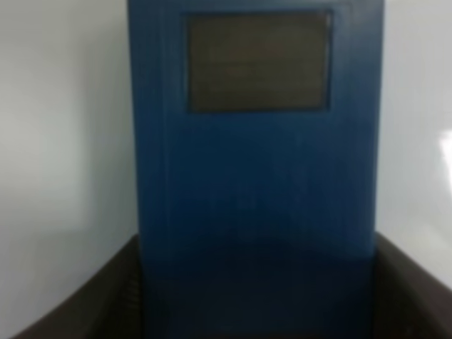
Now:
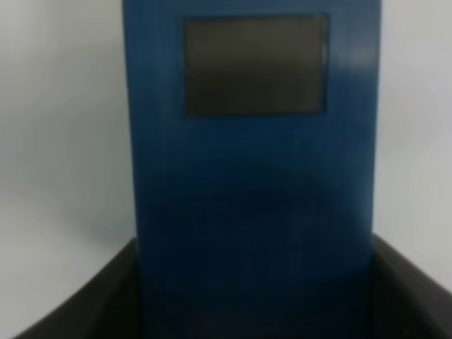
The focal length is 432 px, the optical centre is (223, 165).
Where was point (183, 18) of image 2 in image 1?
moved
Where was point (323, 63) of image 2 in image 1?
moved
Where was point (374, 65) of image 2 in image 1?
moved
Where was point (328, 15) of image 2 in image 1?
moved
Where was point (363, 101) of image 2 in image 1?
moved
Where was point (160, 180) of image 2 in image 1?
moved
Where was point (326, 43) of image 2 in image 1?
moved
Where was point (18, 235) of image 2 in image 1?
out of view
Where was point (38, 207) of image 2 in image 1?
out of view
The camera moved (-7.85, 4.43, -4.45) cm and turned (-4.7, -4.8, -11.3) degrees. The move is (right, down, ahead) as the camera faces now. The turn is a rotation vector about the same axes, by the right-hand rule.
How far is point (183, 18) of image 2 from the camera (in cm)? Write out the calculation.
Same point in image 1: it moved, so can't triangulate
Depth ~ 8.9 cm
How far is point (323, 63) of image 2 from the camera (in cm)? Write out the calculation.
Same point in image 1: it moved, so can't triangulate
Depth ~ 9.1 cm
